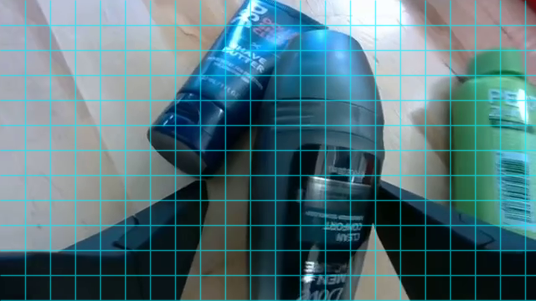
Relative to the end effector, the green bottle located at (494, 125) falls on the right.
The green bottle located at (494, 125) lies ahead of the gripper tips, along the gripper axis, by 0.5 inches.
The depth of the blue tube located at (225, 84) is 3.9 inches.
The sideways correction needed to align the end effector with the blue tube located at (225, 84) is 1.0 inches to the left.
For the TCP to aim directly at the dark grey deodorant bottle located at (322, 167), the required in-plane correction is 0.2 inches to the right and 1.0 inches up.
